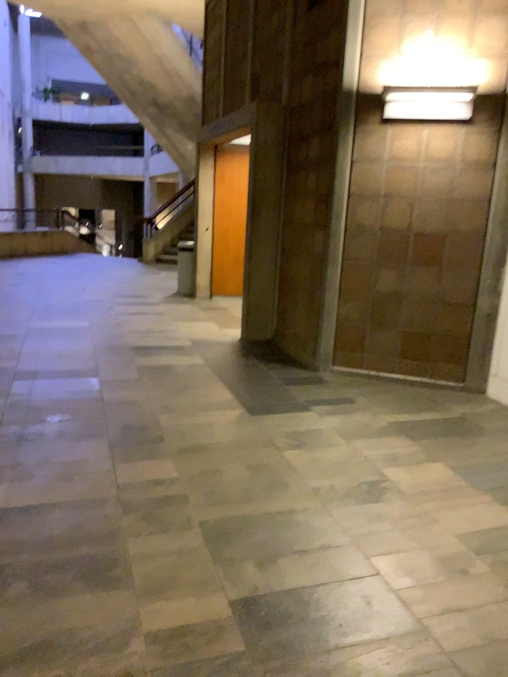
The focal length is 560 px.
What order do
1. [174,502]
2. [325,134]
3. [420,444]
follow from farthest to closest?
[325,134] > [420,444] > [174,502]

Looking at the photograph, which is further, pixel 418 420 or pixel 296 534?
pixel 418 420

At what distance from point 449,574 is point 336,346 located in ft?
8.63

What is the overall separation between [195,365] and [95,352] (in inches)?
36.7

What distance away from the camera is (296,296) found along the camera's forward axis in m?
4.99

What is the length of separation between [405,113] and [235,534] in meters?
3.26

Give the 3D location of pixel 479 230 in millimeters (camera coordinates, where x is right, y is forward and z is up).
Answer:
(1678, 4180, 750)

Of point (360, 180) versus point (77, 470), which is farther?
point (360, 180)

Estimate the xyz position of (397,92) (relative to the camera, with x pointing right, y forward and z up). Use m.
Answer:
(1.06, 4.15, 1.76)

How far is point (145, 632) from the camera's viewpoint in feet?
5.92

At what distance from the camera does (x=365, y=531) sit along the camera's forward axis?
96.0 inches

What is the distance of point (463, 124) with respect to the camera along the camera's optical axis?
13.4 feet

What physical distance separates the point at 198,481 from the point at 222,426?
0.73 m

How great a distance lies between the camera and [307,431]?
351 cm

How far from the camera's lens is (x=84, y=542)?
2.25m

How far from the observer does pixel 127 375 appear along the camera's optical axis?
4.38 meters

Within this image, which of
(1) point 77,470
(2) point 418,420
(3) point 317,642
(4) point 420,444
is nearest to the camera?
(3) point 317,642

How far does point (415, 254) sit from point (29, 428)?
3009mm

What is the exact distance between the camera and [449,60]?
13.2 ft

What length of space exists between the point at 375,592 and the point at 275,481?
2.90 feet

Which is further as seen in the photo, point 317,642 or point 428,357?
point 428,357

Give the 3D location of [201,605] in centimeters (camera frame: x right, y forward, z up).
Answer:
(-18, 193, -94)

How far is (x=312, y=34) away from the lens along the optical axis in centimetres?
460
